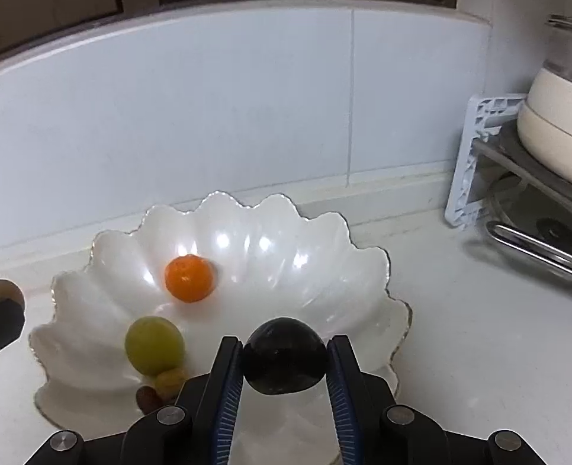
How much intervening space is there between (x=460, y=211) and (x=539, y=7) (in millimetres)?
310

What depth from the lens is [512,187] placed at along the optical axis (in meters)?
0.412

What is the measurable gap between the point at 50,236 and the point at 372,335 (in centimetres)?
34.5

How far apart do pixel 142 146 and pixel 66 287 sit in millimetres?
150

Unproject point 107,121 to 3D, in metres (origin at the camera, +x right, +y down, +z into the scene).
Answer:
(-0.165, -0.105, 0.300)

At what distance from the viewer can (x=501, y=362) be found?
26.9 cm

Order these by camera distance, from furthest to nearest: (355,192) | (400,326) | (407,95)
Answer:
1. (355,192)
2. (407,95)
3. (400,326)

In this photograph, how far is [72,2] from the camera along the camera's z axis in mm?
272

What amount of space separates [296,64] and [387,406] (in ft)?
1.036

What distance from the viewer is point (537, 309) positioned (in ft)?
1.019

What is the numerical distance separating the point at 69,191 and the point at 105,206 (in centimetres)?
4.3

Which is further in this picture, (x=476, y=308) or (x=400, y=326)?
(x=476, y=308)

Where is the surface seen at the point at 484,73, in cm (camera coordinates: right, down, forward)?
(24.4, -19.8, 37.3)

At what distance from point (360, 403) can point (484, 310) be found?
0.989 feet

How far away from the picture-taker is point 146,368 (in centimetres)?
25.1

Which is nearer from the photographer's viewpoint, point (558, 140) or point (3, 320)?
point (3, 320)

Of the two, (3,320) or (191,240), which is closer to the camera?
(3,320)

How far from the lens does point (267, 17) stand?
28.6 centimetres

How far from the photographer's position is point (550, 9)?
1.070 ft

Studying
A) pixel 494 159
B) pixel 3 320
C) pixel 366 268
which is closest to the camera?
pixel 3 320

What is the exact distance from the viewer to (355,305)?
0.934 ft

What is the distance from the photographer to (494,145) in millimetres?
323

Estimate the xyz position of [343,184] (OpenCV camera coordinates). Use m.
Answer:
(0.067, -0.056, 0.417)
